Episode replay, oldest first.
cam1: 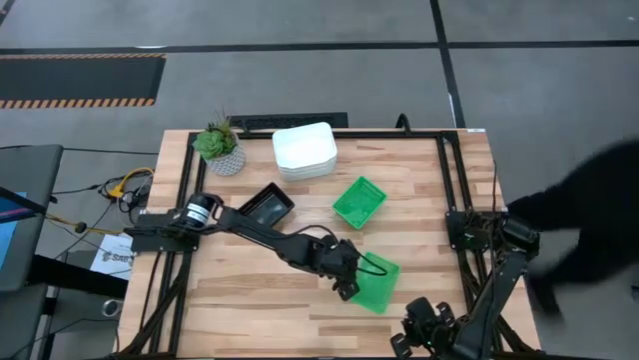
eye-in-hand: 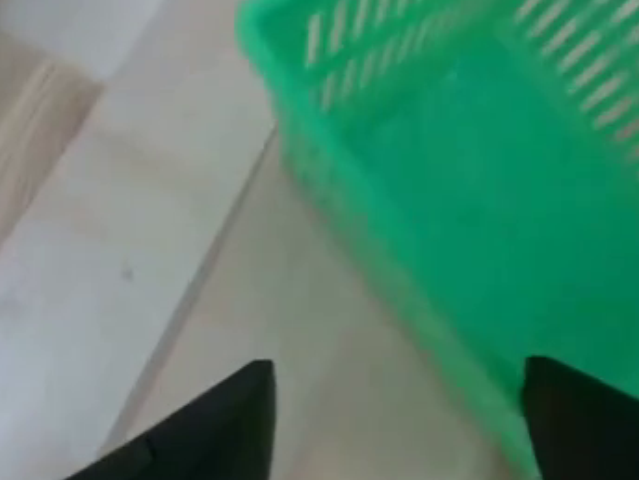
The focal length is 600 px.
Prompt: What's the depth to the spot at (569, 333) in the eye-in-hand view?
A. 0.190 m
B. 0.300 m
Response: A

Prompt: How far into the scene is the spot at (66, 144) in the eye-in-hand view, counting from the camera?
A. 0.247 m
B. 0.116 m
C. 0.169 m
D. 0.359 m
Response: C

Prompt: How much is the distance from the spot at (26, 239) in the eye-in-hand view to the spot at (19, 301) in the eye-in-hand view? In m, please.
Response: 0.017 m

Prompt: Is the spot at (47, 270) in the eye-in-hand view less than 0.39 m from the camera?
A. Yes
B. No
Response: A

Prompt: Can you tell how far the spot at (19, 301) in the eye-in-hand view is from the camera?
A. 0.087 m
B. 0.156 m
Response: B

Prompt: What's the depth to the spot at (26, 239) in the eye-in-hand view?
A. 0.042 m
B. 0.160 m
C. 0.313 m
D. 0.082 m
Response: B

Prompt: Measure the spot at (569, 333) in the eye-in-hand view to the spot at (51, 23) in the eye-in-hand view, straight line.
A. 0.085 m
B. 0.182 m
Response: B

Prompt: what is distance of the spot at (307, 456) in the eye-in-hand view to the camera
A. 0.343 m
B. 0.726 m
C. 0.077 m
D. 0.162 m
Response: D

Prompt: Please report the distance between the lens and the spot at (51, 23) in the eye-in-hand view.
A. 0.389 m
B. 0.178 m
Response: B

